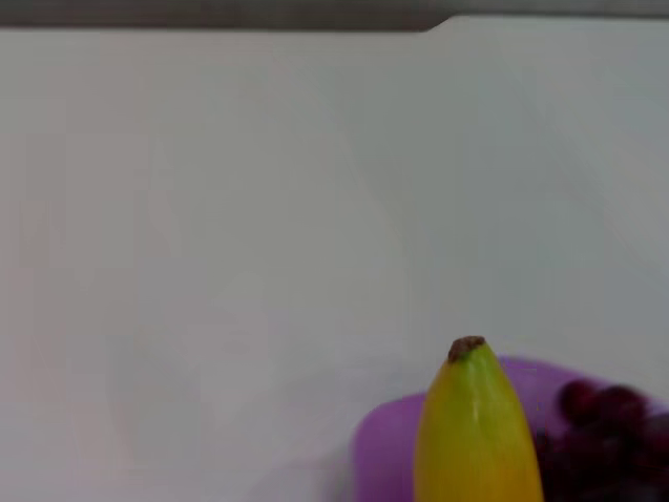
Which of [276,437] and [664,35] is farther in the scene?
[664,35]

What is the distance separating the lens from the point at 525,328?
0.367m

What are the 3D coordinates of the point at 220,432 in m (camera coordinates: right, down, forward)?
(-0.052, 0.082, 0.289)

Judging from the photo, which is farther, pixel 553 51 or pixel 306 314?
pixel 553 51

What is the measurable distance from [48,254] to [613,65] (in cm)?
48.5

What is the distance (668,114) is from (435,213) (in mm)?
263

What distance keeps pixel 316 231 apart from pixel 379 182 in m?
0.064

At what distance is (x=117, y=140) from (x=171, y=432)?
18.2cm

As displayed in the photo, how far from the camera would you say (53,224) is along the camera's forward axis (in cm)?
33.2

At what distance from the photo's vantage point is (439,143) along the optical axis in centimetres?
44.9

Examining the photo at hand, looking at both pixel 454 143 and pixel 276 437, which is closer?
pixel 276 437

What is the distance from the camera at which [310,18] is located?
549 millimetres

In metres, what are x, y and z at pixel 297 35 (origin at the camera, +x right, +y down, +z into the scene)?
(-0.028, -0.164, 0.488)

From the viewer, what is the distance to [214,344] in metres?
0.314

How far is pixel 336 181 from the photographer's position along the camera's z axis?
0.402 metres

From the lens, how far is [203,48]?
449 mm

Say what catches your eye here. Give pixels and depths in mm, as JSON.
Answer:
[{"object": "plate", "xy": [382, 454], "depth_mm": 301}]

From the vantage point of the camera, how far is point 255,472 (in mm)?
282
